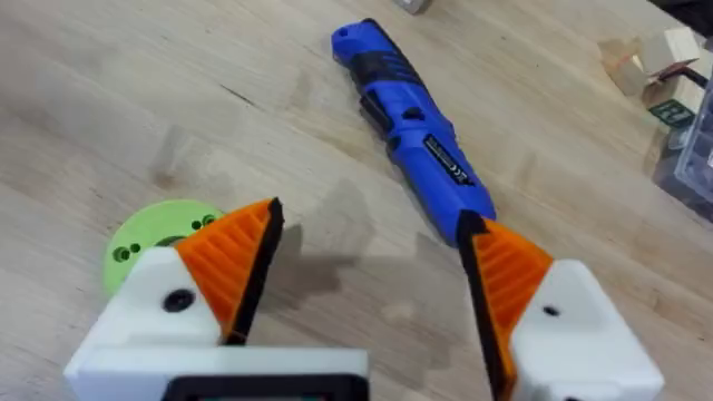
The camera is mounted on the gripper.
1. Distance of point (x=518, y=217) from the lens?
About 35.1cm.
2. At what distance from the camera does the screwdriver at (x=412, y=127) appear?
The camera is 30.3cm from the screwdriver at (x=412, y=127).
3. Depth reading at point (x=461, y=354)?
31.9cm or so.
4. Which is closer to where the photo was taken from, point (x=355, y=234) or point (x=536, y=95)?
Point (x=355, y=234), it seems.
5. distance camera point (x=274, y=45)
Around 33.4cm.
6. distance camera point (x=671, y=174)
About 36.4cm from the camera.
